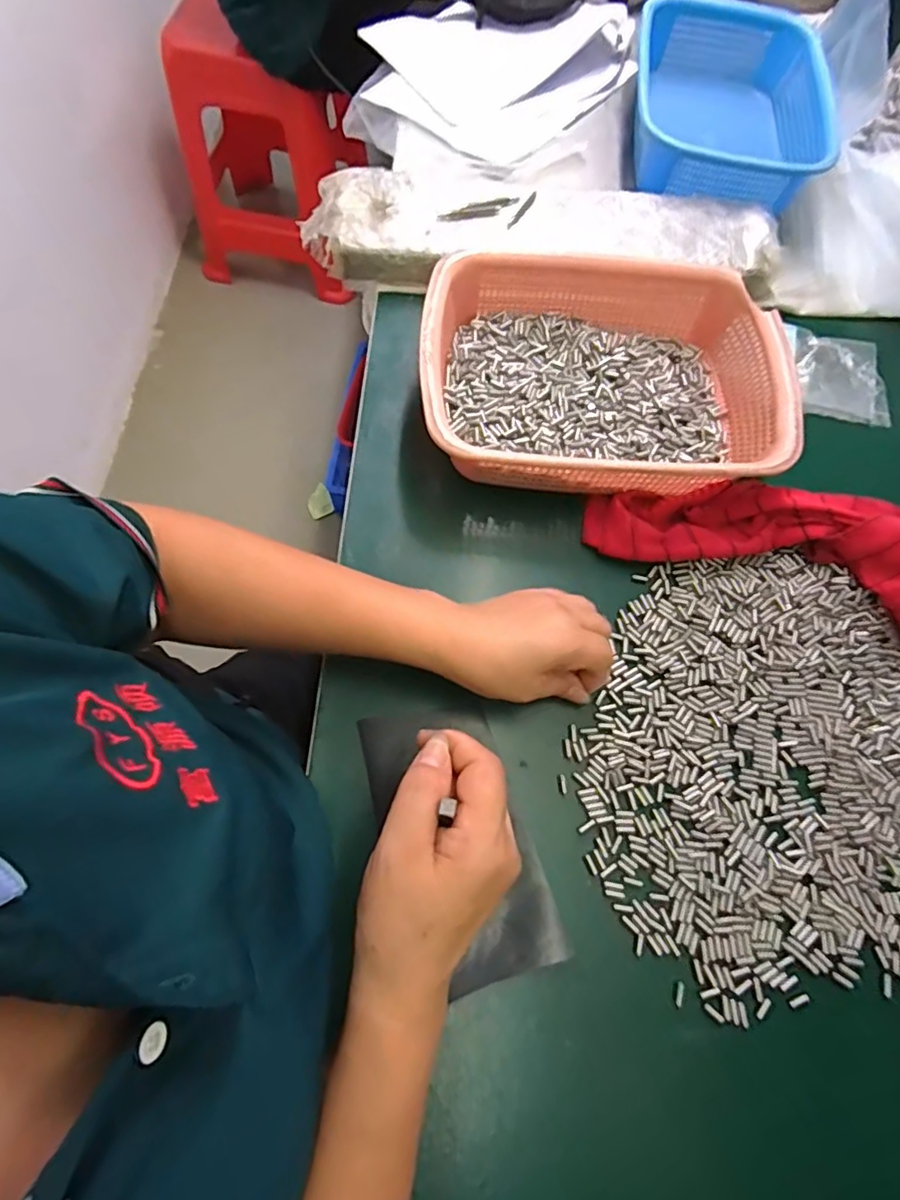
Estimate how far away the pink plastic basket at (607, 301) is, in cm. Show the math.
Opposite edges: (419, 375), (799, 384)
Physical size ≈ 32.5 cm
Size in the image = sqrt((799 - 419)^2 + (384 - 375)^2) = 380 px
Focal length ≈ 580 px
Distance = focal length * physical size / size in the image = 580 * 32.5 / 380 = 49.6 cm
